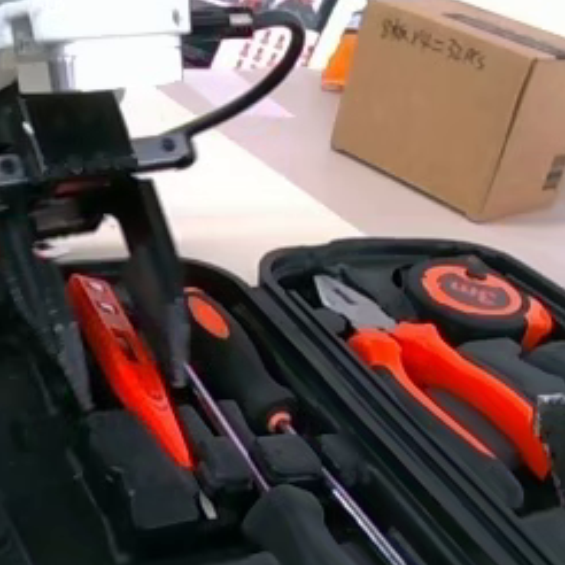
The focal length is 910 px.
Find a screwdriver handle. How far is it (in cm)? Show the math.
Position in the image: (223, 352)
Edge pixels: (207, 380), (253, 345)
Size in the image = √((253 - 207)² + (380 - 345)²) = 58 px
Real size ≈ 2.1 cm
Depth = focal length × real size / size in the image = 910 × 2.1 / 58 = 32.9 cm
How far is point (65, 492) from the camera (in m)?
0.28
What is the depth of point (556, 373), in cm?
35.6
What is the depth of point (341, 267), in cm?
41.3
